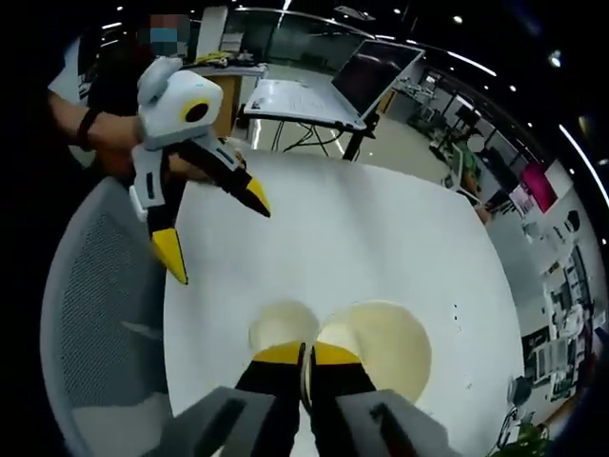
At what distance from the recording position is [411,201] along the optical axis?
1.832 feet

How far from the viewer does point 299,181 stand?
1.502 ft

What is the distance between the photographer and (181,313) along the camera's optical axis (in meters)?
0.245

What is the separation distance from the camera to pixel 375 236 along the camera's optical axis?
16.90 inches

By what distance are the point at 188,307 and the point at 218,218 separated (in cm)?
17.1

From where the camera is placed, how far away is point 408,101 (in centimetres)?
313.3

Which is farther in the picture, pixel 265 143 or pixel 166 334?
pixel 265 143

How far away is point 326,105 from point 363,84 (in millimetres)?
113

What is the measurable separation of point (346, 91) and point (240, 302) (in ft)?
1.862

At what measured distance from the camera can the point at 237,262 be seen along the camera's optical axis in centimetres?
31.5

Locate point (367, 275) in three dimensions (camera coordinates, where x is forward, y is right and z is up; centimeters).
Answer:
(36.9, 11.9, -6.1)

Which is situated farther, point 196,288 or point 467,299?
point 467,299

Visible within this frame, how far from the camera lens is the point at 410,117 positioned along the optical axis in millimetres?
3513

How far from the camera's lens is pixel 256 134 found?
1.784 meters

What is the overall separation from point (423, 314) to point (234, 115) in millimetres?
2105

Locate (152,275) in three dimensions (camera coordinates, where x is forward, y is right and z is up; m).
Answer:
(0.256, -0.251, -0.052)

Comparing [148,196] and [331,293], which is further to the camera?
[331,293]
